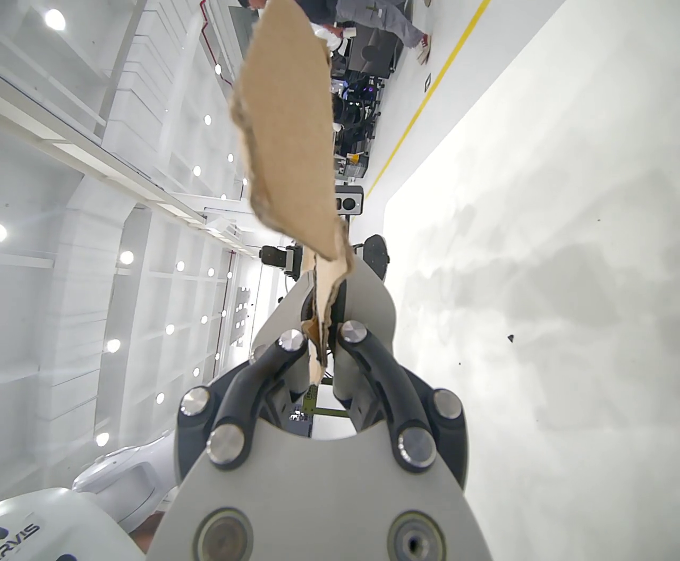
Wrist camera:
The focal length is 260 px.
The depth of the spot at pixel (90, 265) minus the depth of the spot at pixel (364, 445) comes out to 3.67 meters.
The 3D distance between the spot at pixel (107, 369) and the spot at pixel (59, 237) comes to 2.21 meters.
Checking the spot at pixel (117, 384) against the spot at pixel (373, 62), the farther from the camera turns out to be the spot at pixel (117, 384).
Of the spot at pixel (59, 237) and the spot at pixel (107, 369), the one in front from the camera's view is the spot at pixel (59, 237).
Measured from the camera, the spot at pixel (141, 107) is 3.83 meters away.
